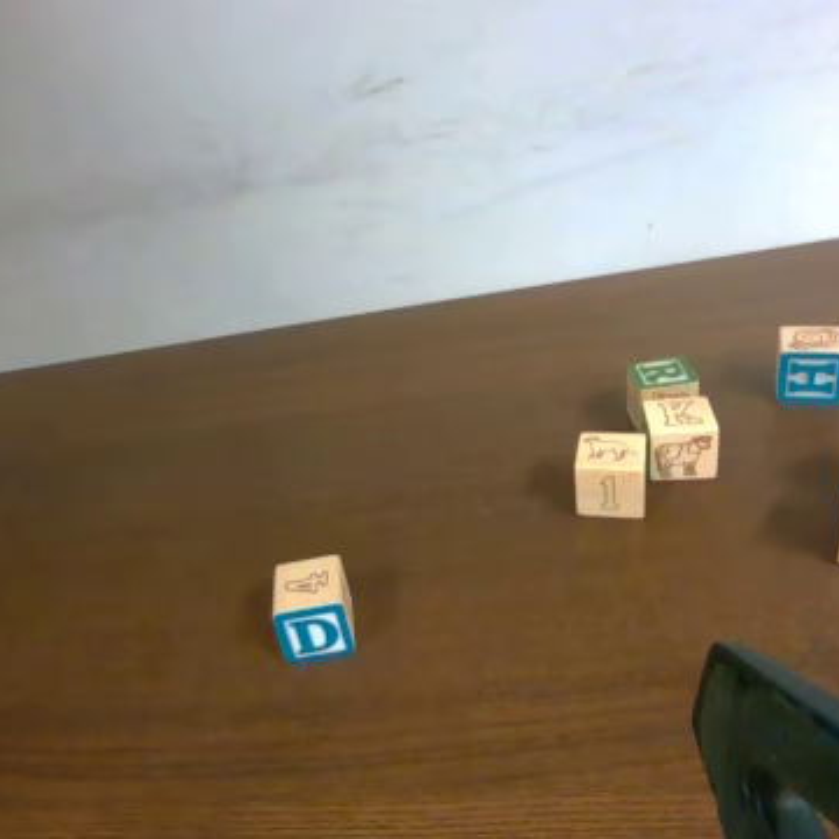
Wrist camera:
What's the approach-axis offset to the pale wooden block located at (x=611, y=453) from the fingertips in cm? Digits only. 23.8
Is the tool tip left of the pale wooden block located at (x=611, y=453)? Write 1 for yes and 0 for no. 1
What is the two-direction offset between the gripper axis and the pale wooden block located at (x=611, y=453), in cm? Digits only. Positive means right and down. (12.9, 9.5)
